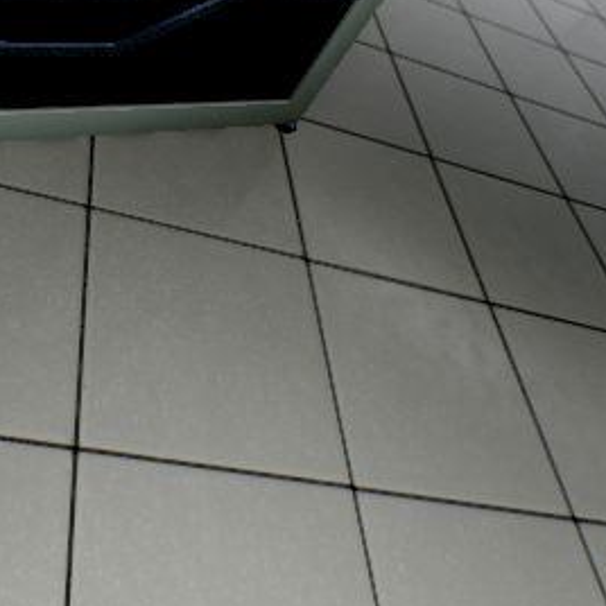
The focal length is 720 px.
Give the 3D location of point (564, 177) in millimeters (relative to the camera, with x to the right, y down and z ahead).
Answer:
(801, -418, 2478)

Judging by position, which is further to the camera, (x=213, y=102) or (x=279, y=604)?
(x=213, y=102)

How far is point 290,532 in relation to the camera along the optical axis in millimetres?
1241

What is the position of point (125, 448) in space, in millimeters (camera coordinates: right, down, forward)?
(-286, 227, 1155)

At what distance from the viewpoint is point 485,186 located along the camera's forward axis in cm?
220

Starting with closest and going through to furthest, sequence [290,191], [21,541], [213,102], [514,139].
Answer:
[21,541] < [213,102] < [290,191] < [514,139]

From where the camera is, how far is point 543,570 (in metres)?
1.49

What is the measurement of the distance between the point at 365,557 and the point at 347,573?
0.16 ft

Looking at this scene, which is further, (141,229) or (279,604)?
(141,229)

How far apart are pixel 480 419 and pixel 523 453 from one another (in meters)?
0.10

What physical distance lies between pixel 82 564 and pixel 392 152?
141cm

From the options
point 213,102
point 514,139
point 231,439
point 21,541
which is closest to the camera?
point 21,541

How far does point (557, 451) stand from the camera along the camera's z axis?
5.56 ft

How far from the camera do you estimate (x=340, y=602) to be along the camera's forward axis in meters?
1.22

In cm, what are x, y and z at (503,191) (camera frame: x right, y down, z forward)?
(56, -34, 224)

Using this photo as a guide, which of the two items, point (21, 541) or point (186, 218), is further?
point (186, 218)

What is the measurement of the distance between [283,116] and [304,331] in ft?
2.04

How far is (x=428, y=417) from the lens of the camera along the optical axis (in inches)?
61.1

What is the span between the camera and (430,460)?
4.89 feet

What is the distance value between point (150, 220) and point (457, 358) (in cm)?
74

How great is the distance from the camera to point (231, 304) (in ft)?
4.73

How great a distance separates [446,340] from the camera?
1717 millimetres

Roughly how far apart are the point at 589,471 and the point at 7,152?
1364 mm
